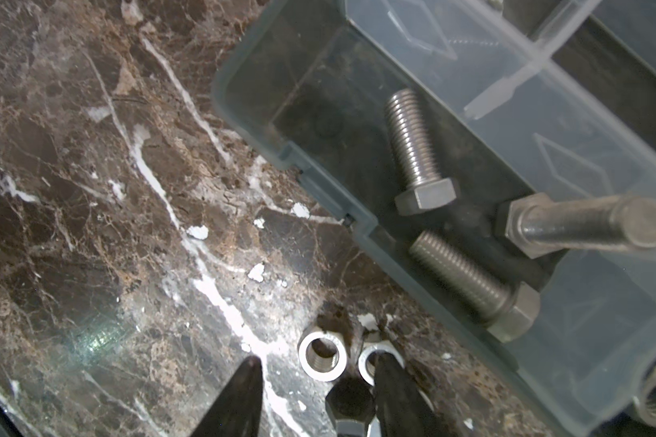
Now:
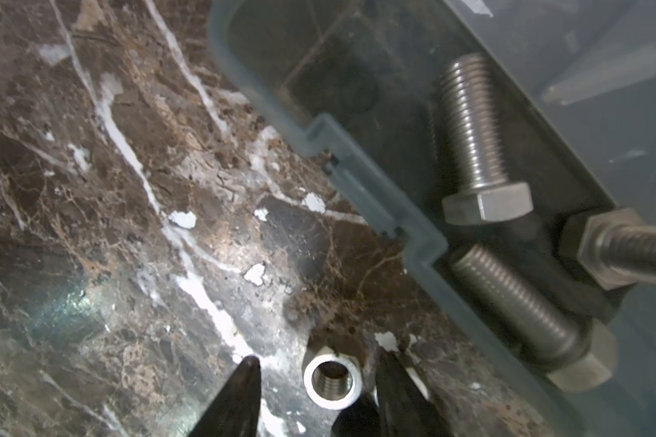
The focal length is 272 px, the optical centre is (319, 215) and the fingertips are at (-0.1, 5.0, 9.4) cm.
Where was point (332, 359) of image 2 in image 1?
[321, 336]
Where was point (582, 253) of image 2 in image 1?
[509, 232]
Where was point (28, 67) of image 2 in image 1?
[80, 124]
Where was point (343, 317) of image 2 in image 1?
[330, 303]
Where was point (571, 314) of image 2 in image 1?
[508, 281]
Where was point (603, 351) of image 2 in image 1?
[526, 303]
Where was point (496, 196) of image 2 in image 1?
[427, 189]
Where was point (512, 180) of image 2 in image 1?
[443, 177]
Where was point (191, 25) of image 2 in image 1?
[201, 84]
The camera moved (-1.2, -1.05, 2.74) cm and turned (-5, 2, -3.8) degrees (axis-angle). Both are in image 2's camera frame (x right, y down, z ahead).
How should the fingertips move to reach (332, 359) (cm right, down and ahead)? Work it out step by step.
Match in image 1: (321, 336)
Lens distortion: small
Corrected for the turn = (321, 336) rotated by (5, -2, 3.8) degrees = (305, 308)
Parallax in y = 308 - 359 = -51 px
Pixels from centre = 308 - 215 = 93 px
Depth = (focal length · move down - pixels from centre · move ahead) / parallax = (272 · (-1.05) - 93 · 2.74) / (-51) = (-285.6 - 254.82) / (-51) = -540.42 / (-51) = 10.6 cm
Right of the camera ≈ 0.5 cm
Down from the camera ≈ 5.3 cm
From the fingertips = (right, down, depth) - fingertips = (0.5, 5.3, 10.6) - (-0.1, 5.0, 9.4) = (0.6, 0.3, 1.2) cm
Between the fingers? maybe
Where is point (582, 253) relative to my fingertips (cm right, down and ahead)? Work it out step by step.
Match in image 1: (509, 232)
Lens distortion: small
Corrected for the turn = (509, 232) rotated by (5, -2, 3.8) degrees = (494, 220)
Parallax in x = 494 - 582 = -88 px
Pixels from centre = 494 - 319 = 175 px
Depth = (focal length · move right - pixels from centre · move ahead) / parallax = (272 · (-1.2) - 175 · 2.74) / (-88) = (-326.4 - 479.5) / (-88) = -805.9 / (-88) = 9.2 cm
Right of the camera = (x - centre x) · depth / focal length = (582 - 319) · 9.2 / 272 = 8.9 cm
Down from the camera = (y - centre y) · depth / focal length = (253 - 215) · 9.2 / 272 = 1.3 cm
From the fingertips = (right, down, depth) - fingertips = (8.9, 1.3, 9.2) - (-0.1, 5.0, 9.4) = (9.0, -3.7, -0.2) cm
Between the fingers? no
